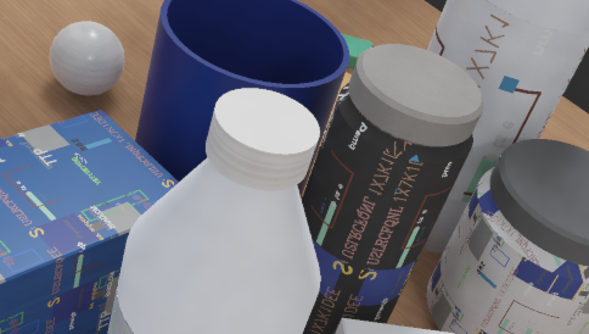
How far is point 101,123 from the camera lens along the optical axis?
417 millimetres

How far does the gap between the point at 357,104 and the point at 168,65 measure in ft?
0.305

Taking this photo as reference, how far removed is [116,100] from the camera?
0.552 m

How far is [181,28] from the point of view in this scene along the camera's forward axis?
1.496 ft

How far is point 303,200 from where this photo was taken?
16.24 inches

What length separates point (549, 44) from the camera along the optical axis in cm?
43.7

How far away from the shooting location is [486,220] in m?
0.425

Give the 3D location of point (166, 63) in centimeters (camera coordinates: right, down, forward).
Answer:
(-5.7, -4.6, 41.1)

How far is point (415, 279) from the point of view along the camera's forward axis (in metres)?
0.497

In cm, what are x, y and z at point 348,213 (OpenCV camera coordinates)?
(2.3, 2.0, 38.5)

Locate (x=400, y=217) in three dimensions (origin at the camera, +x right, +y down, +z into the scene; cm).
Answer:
(4.5, 2.1, 38.1)

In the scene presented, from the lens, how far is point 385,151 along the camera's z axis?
0.362 m

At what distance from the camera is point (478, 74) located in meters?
0.453
